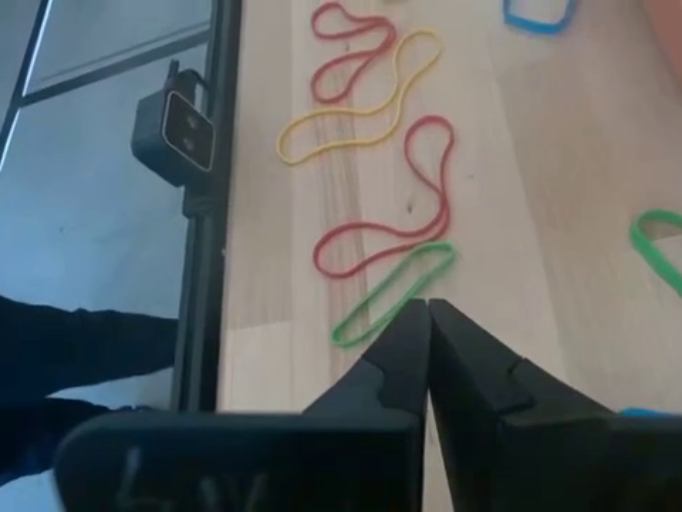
Q1. Which one is deeper in the image, the spot at pixel x=394, y=87 or the spot at pixel x=623, y=216?
A1. The spot at pixel x=394, y=87, by depth.

Q2. Which one is deeper in the image, the spot at pixel x=526, y=64 or the spot at pixel x=678, y=480?
A2. The spot at pixel x=526, y=64, by depth.

Q3. Which one is deeper in the image, the spot at pixel x=488, y=488 or the spot at pixel x=330, y=262?
A3. The spot at pixel x=330, y=262, by depth.

Q4. What's the distance to the spot at pixel x=586, y=20 from the camera position? Report lengths in cm.
A4. About 27.0 cm from the camera.

Q5. Can you measure the spot at pixel x=394, y=87 to the spot at pixel x=586, y=20? Report lengths in cm.
A5. 12.4 cm or so.

